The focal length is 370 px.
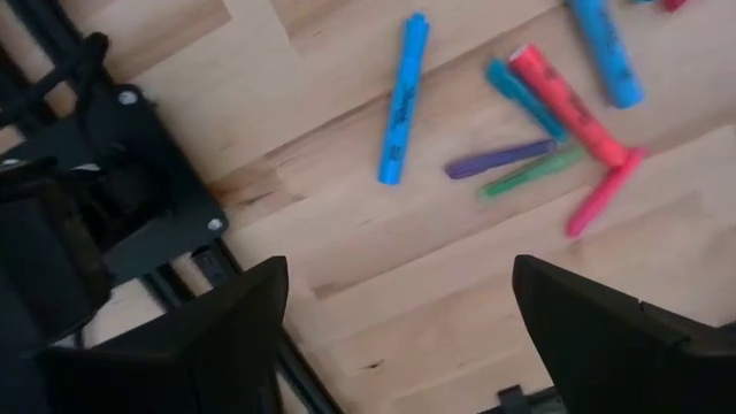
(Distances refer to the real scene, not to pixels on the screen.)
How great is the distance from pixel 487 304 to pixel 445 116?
0.18 meters

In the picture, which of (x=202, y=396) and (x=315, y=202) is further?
(x=315, y=202)

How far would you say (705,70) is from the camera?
0.28 m

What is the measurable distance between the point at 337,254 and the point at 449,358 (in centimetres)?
15.7

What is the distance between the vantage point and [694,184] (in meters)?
0.31

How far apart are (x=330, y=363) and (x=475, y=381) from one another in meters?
0.15

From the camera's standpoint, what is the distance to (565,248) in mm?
326

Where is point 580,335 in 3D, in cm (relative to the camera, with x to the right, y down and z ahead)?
(4.5, 2.7, 7.9)

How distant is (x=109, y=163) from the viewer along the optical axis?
26.0cm

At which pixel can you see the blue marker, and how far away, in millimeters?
[403, 98], 266 millimeters

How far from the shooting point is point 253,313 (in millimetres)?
81

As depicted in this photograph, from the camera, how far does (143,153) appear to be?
0.879ft

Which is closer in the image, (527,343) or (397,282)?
(397,282)

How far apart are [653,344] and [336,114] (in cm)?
25.3

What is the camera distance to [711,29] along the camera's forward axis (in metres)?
0.27

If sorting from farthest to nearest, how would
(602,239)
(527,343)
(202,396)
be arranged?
(527,343) → (602,239) → (202,396)

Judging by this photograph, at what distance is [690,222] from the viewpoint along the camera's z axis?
1.046 ft

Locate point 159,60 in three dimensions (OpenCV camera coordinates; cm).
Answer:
(-15.3, -10.9, 26.7)
